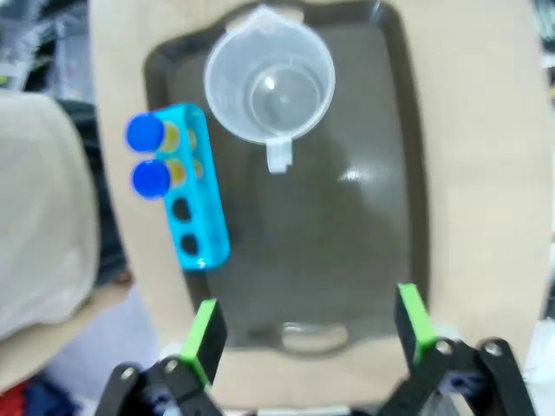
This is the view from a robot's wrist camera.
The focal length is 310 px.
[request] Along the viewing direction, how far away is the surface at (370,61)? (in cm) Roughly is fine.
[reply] 30 centimeters from the camera.
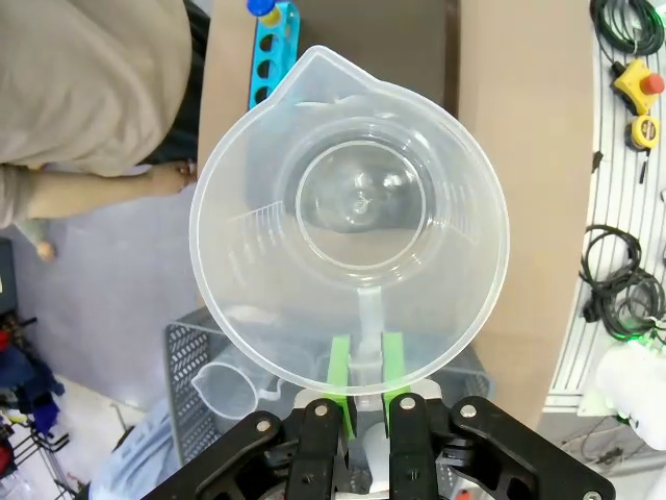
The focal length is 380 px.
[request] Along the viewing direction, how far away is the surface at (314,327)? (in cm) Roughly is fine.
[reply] 15 centimeters from the camera.
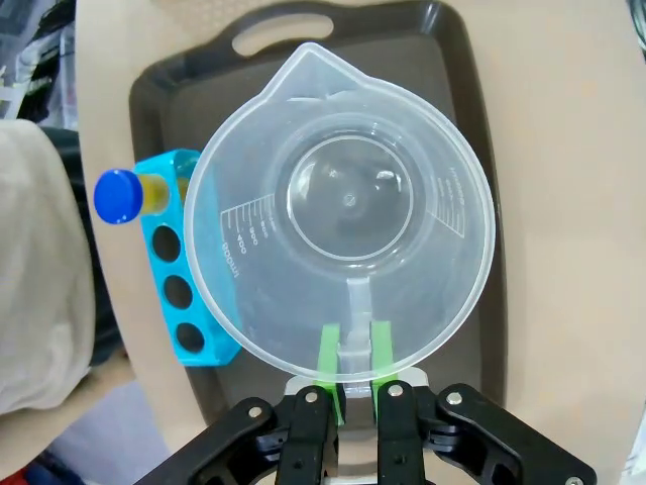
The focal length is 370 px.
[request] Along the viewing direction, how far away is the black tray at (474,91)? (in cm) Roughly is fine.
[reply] 24 centimeters from the camera.
